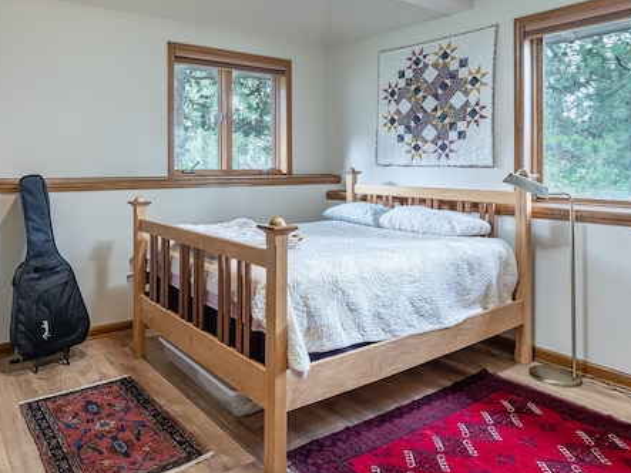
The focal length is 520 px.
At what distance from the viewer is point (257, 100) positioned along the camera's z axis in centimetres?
428

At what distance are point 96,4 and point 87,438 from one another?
2.64 meters

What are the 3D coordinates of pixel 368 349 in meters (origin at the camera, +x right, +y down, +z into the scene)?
(0.22, 0.48, 2.25)

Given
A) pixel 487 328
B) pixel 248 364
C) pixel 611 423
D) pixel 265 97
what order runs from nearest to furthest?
pixel 248 364 → pixel 611 423 → pixel 487 328 → pixel 265 97

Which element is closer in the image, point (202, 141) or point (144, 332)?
point (144, 332)

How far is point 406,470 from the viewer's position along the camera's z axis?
80.0 inches

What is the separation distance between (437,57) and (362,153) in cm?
95

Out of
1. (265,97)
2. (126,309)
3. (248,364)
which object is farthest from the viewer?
(265,97)

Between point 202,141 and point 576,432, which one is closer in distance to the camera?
point 576,432

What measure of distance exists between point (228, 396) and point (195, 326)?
14.3 inches

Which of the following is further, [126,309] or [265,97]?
[265,97]

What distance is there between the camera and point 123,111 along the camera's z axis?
344 centimetres

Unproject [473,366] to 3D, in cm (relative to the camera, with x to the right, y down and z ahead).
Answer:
(92, 76, 317)

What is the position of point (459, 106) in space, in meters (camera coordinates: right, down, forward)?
(0.94, -0.86, 3.59)

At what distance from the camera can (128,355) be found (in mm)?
3103

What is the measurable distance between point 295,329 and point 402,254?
84cm

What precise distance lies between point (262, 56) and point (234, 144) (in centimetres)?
73

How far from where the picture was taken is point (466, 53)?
3.53 m

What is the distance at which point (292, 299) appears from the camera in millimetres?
2007

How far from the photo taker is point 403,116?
395 cm

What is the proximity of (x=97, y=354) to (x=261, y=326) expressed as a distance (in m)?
1.61

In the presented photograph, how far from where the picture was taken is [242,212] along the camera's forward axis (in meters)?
4.07

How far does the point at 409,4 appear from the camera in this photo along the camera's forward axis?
12.2 feet
